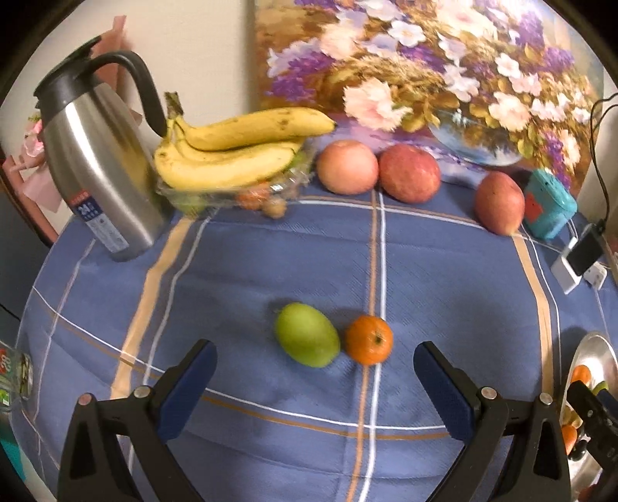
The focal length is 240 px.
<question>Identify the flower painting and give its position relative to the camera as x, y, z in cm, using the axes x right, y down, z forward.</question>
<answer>[22.1, -21.8, 20.2]</answer>
